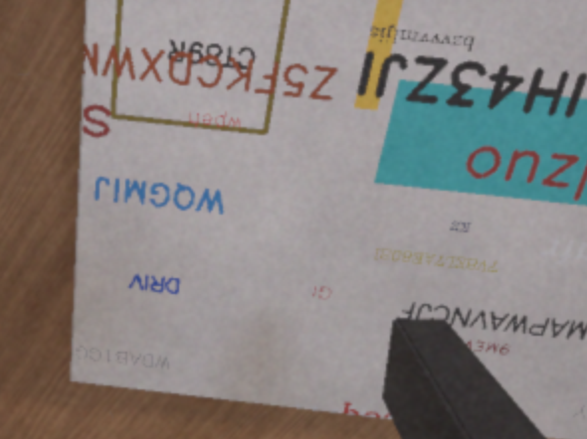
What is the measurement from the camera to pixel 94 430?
0.270 meters

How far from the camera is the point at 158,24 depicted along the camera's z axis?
0.142 meters

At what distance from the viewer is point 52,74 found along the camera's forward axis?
0.611 ft

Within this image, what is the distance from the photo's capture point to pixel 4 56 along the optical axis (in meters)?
0.180

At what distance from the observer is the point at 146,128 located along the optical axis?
156mm

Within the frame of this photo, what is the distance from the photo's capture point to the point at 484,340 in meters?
0.210

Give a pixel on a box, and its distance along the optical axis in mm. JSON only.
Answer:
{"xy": [428, 94], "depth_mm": 165}
